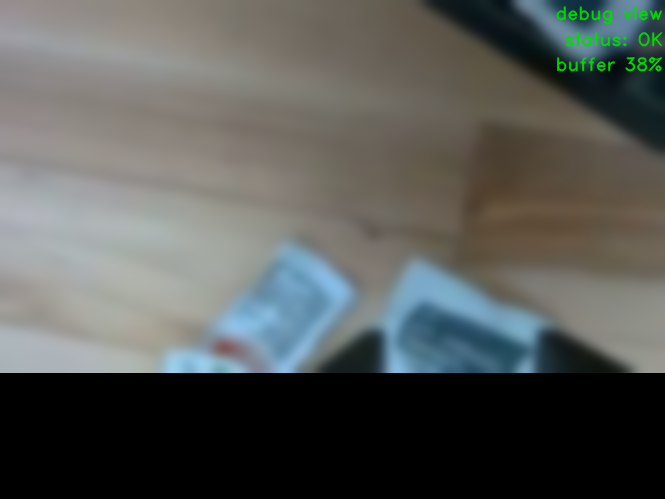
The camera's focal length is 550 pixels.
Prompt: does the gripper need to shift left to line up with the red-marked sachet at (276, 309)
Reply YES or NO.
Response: YES

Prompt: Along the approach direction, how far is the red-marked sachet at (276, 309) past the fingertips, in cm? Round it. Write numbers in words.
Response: five centimetres

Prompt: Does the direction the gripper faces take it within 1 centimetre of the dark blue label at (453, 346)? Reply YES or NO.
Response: NO

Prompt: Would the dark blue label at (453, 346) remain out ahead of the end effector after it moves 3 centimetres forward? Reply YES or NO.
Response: YES

